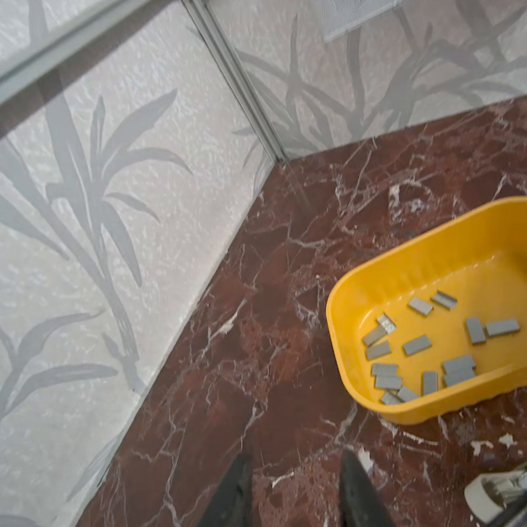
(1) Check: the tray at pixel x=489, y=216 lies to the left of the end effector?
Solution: no
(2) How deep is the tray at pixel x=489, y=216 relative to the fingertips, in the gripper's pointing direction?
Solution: About 0.280 m, forward only.
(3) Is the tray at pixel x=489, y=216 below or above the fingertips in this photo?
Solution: The tray at pixel x=489, y=216 appears above the fingertips in the photo.
